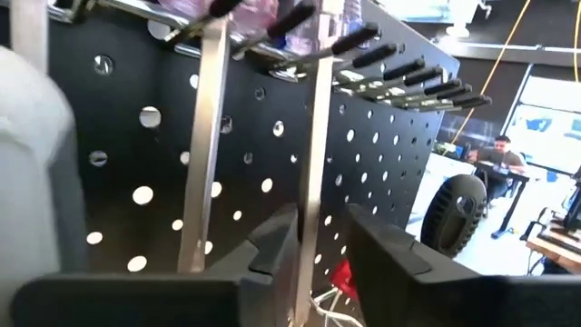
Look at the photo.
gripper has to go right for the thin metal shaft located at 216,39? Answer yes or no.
no
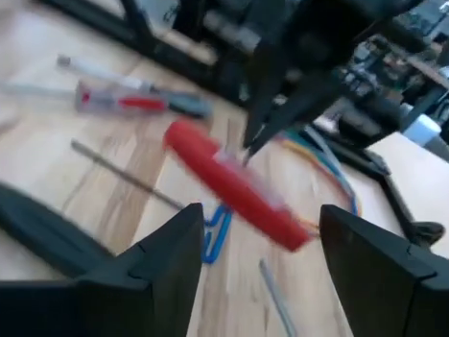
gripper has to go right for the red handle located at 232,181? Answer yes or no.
no
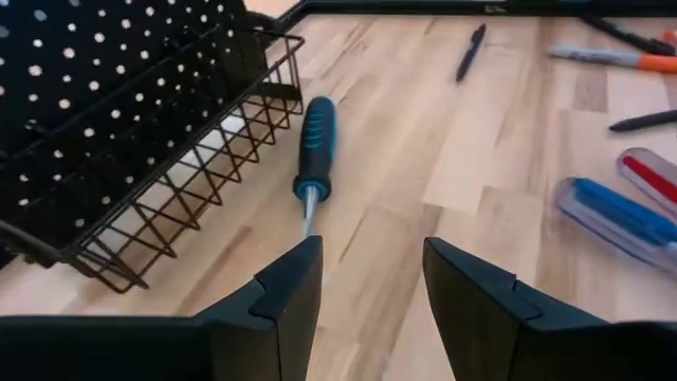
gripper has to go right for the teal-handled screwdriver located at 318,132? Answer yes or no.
no
